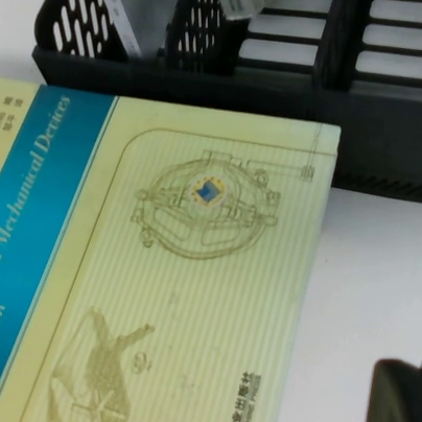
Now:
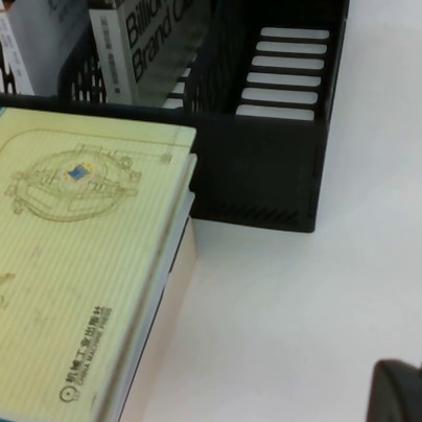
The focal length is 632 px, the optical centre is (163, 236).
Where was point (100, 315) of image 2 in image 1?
[250, 384]
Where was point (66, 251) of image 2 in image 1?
[205, 298]
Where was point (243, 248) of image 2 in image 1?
[373, 218]
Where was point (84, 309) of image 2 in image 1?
[231, 375]
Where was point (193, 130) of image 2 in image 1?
[338, 129]
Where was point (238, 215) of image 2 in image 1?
[368, 181]
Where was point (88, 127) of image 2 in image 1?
[214, 127]
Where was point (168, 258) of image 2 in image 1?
hidden
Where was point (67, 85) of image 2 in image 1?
[178, 43]
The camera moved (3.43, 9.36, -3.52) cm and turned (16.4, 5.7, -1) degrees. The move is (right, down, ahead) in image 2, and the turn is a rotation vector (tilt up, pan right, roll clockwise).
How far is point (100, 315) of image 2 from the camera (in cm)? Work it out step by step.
In image 1: (250, 384)
Lens distortion: small
With the camera's turn undone = (250, 384) rotated by (-16.4, -5.7, 1) degrees = (188, 594)
Parallax in y = 594 - 315 = 279 px
Pixels from centre = 594 - 236 = 358 px
Depth = (focal length × move down - pixels from centre × move ahead) / parallax = (632 × 9.36 - 358 × (-3.52)) / 279 = (5915.52 - (-1260.16)) / 279 = 7175.68 / 279 = 25.7 cm
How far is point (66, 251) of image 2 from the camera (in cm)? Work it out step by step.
In image 1: (205, 298)
Lens distortion: small
With the camera's turn undone = (205, 298) rotated by (-16.4, -5.7, 1) degrees = (140, 491)
Parallax in y = 491 - 251 = 240 px
Pixels from centre = 491 - 236 = 255 px
Depth = (focal length × move down - pixels from centre × move ahead) / parallax = (632 × 9.36 - 255 × (-3.52)) / 240 = (5915.52 - (-897.6)) / 240 = 6813.12 / 240 = 28.4 cm
